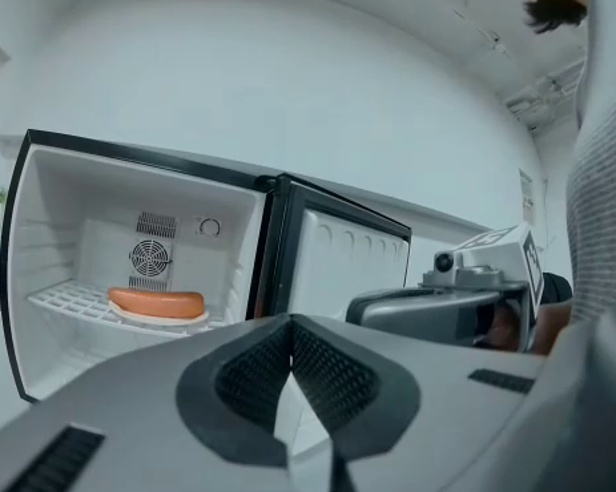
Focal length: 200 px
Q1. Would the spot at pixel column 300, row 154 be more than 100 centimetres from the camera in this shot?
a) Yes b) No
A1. b

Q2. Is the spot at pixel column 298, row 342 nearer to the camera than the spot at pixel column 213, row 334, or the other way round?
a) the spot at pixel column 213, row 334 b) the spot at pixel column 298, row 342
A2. a

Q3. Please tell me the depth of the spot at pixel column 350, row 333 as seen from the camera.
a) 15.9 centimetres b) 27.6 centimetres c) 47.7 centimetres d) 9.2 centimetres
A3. d

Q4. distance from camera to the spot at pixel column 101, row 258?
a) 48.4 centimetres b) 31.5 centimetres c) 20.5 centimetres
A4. b

